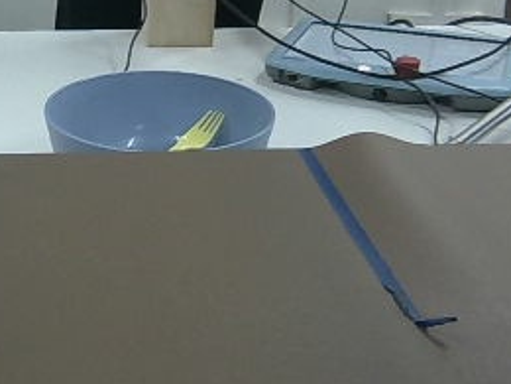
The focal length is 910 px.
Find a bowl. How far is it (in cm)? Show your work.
Pixel: (136, 111)
Edges: (44, 111), (274, 111)
Apparent span = 274 - 44 = 230 px
Actual span ≈ 19.6 cm
Depth = focal length × actual span / apparent span = 910 × 19.6 / 230 = 77.5 cm
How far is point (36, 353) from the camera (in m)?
0.446
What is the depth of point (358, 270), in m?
0.522
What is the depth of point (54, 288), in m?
0.500
